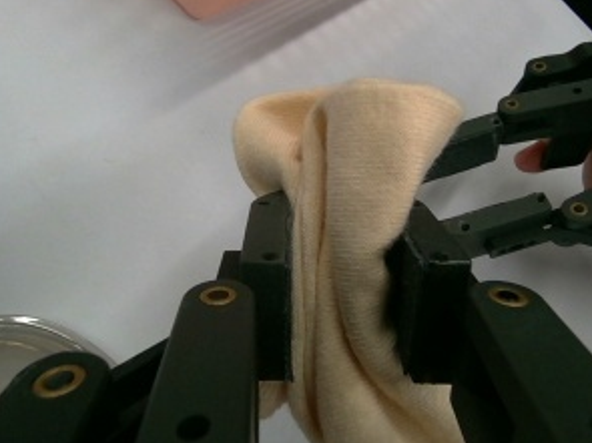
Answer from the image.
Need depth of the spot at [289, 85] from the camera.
roughly 20.7 cm
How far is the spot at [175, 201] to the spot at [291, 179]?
roughly 8.1 cm
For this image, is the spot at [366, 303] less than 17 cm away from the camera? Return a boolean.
true
